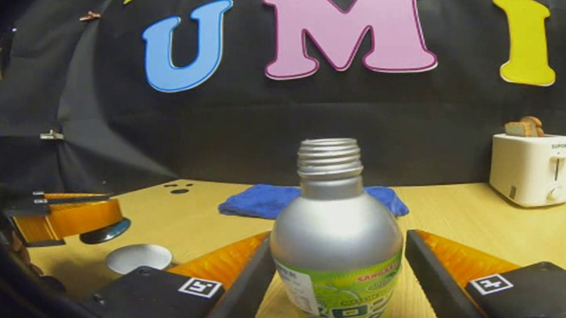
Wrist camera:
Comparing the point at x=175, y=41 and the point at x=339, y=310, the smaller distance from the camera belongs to the point at x=339, y=310.
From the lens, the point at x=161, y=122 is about 66 cm away.
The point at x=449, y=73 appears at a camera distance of 41 cm.
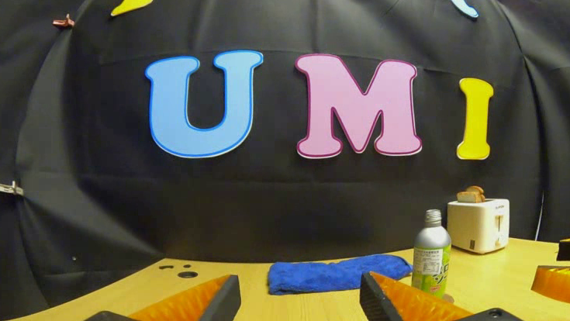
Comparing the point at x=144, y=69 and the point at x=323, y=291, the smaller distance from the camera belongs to the point at x=323, y=291.
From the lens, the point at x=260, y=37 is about 64 cm away.
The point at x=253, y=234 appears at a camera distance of 65 cm.
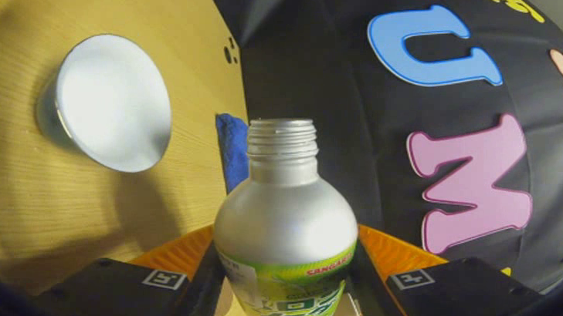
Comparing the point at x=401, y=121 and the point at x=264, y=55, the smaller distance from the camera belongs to the point at x=401, y=121.
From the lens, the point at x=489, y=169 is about 43 cm away.
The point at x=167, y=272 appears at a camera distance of 8 cm.
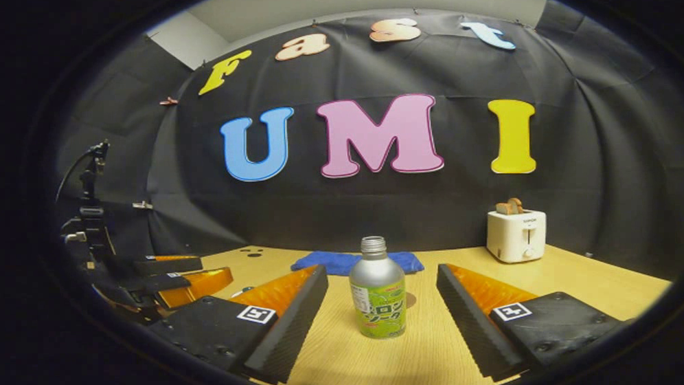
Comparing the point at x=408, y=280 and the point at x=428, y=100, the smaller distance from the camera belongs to the point at x=408, y=280.
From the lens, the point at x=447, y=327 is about 24 cm away.
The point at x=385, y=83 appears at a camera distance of 63 cm.
